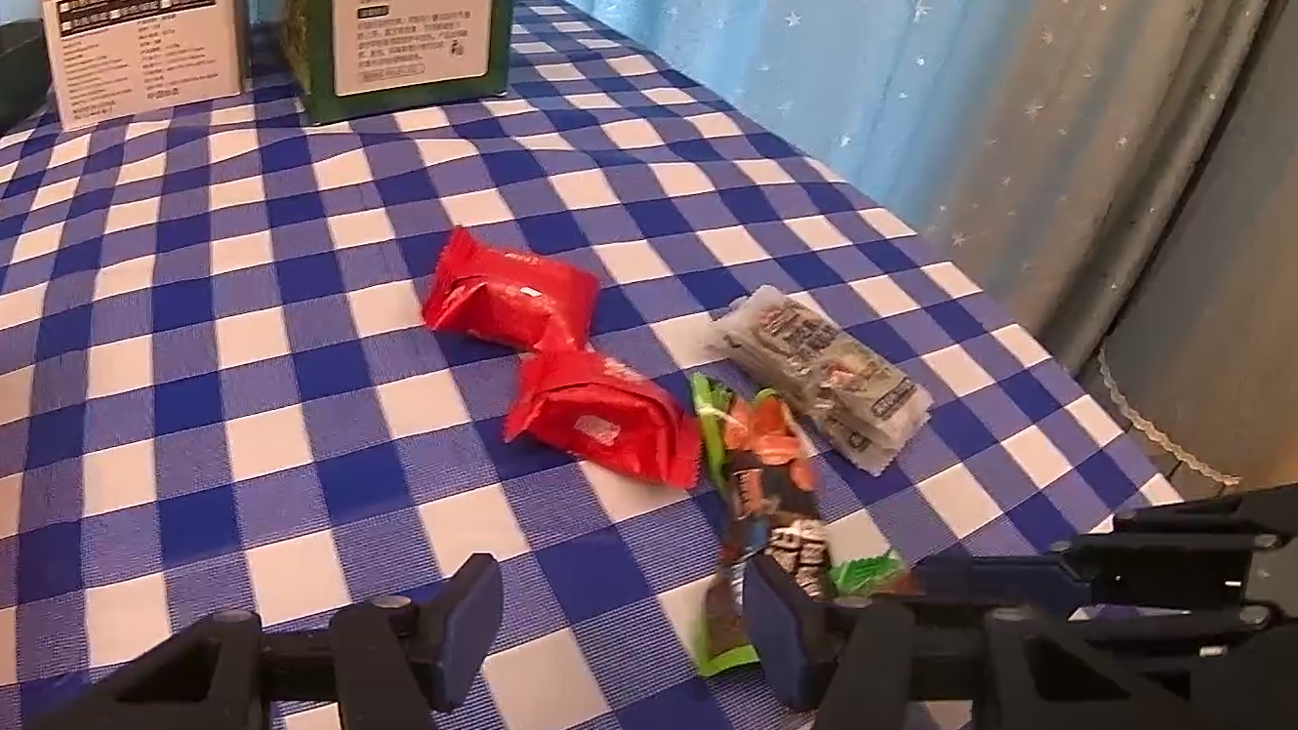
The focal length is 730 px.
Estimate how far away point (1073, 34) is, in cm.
80.7
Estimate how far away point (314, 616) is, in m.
0.184
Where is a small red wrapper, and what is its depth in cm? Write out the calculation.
Pixel: (501, 296)
Edges: (435, 274), (590, 323)
Apparent size = √((590 − 435)² + (323 − 274)²) = 163 px
Physical size ≈ 6.0 cm
Depth = focal length × physical size ÷ apparent size = 730 × 6.0 ÷ 163 = 26.9 cm
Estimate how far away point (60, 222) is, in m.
0.282
